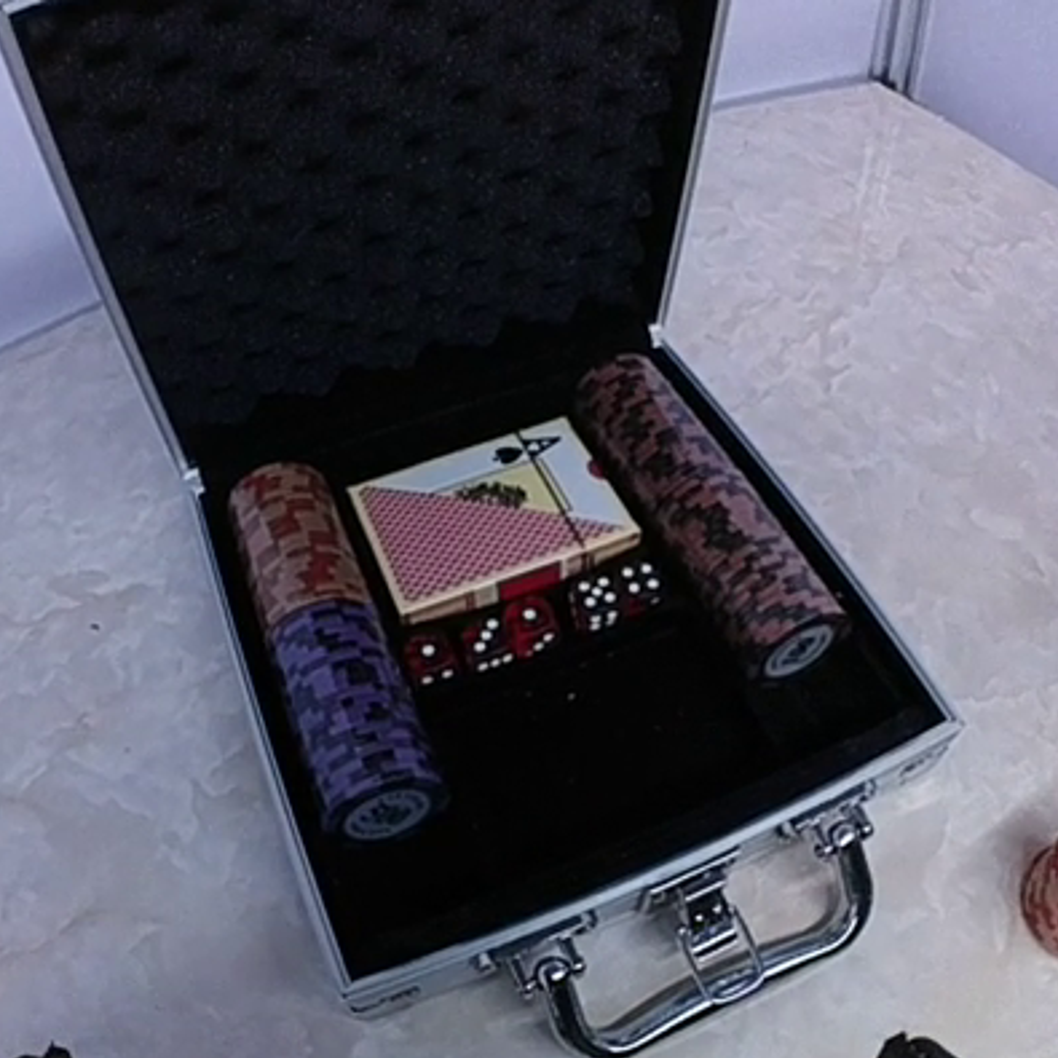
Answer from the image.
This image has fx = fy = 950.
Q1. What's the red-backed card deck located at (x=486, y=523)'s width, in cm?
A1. about 8.9 centimeters

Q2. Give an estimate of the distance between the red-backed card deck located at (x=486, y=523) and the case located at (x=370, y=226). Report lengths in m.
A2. about 0.112 meters

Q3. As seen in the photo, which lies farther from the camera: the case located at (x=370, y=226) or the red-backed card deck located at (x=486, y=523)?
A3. the red-backed card deck

